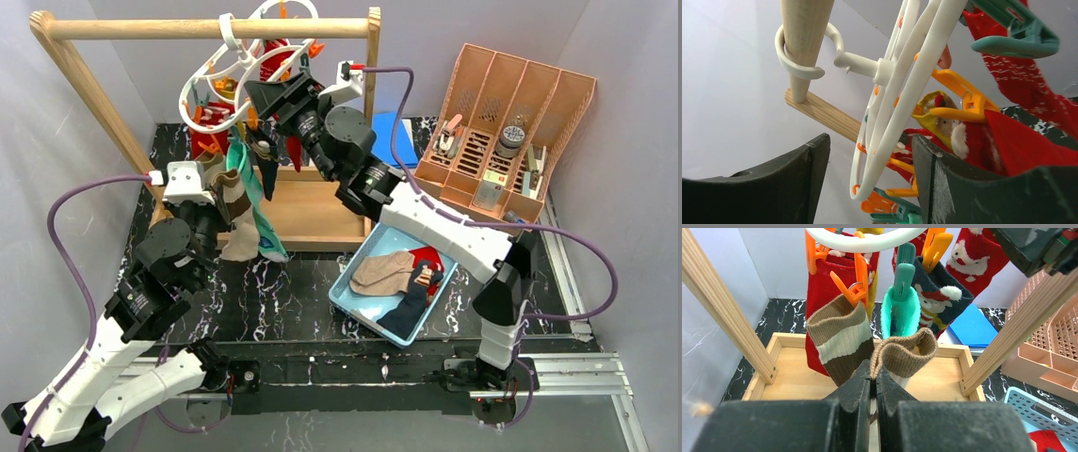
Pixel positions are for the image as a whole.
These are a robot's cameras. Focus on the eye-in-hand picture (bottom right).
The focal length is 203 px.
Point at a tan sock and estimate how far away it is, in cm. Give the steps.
Pixel: (906, 354)
Edges: (885, 339), (918, 371)
Apparent span = √((918 - 885)² + (371 - 339)²) = 46 px
Physical span ≈ 3.0 cm
Depth = focal length · physical span / apparent span = 203 · 3.0 / 46 = 13.2 cm
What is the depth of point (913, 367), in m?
0.13
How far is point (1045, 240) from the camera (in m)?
0.15
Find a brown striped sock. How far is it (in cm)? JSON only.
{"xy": [841, 337], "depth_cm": 15.2}
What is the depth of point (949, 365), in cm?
59.7
